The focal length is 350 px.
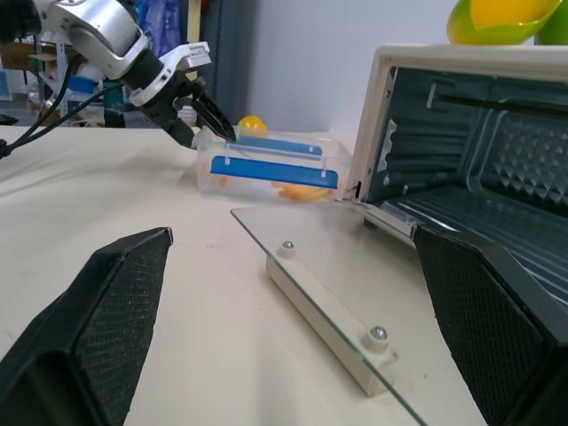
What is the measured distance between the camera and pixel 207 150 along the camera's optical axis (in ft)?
1.31

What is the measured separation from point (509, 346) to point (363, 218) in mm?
345

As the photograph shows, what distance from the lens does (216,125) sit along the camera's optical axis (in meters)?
0.44

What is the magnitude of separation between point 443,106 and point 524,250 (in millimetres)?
178

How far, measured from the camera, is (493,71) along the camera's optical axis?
26.6cm

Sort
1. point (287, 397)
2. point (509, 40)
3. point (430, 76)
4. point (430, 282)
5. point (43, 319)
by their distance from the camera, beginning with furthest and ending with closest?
1. point (430, 76)
2. point (509, 40)
3. point (287, 397)
4. point (430, 282)
5. point (43, 319)

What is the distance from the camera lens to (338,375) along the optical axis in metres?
0.20

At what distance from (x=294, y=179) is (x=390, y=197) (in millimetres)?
111

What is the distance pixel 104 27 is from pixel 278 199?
25.7cm

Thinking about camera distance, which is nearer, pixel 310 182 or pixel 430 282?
pixel 430 282

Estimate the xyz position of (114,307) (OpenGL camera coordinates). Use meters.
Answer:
(-0.031, -0.018, -0.066)

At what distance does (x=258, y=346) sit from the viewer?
210 mm

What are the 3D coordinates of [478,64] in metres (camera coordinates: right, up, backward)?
(0.154, 0.114, -0.269)

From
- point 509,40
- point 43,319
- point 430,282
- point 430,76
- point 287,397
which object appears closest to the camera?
point 43,319

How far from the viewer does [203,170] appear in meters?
0.41

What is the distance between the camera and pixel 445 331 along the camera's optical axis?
0.08m

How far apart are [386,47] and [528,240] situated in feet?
0.72

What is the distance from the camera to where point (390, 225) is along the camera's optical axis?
0.34 metres

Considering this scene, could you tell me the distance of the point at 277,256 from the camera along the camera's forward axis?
267 millimetres

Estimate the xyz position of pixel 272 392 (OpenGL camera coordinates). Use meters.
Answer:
(-0.003, -0.094, -0.181)

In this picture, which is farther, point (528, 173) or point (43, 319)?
point (528, 173)

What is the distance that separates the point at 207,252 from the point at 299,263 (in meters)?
0.09

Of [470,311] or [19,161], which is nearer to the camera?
[470,311]
